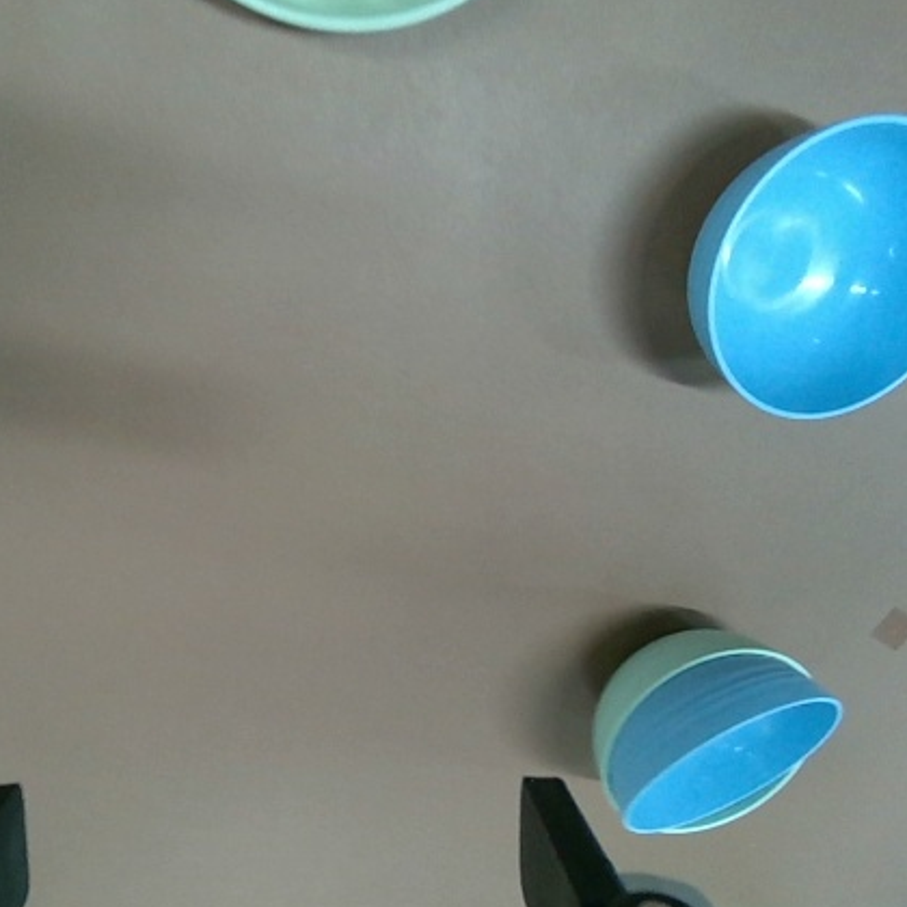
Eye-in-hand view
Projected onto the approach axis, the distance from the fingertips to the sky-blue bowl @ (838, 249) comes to 25.7 centimetres.
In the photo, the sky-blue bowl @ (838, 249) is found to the right of the gripper.
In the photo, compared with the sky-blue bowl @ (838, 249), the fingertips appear lower.
